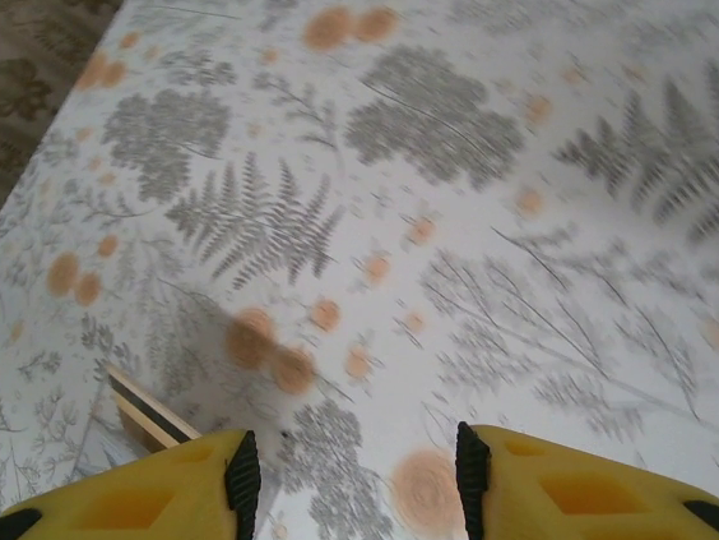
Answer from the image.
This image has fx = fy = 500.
**Is the spot at pixel x=713, y=392 further back in the scene than the spot at pixel x=202, y=130?**
No

**farther from camera: the spot at pixel x=162, y=515 or the spot at pixel x=434, y=12?**
The spot at pixel x=434, y=12, I'd say.

**Looking at this photo, what's the depth of the spot at pixel x=445, y=42? Report lengths in mm.**
It's roughly 327 mm from the lens.

**The spot at pixel x=307, y=262 is how far from the camera? Report lengths in mm.**
That's 326 mm.

**i need the depth for the spot at pixel x=83, y=398
Report lengths in mm.**
Roughly 377 mm from the viewpoint.

**Let me check the distance from the spot at pixel x=307, y=262 to the spot at pixel x=434, y=12. Report lengths in mm.**
approx 192 mm

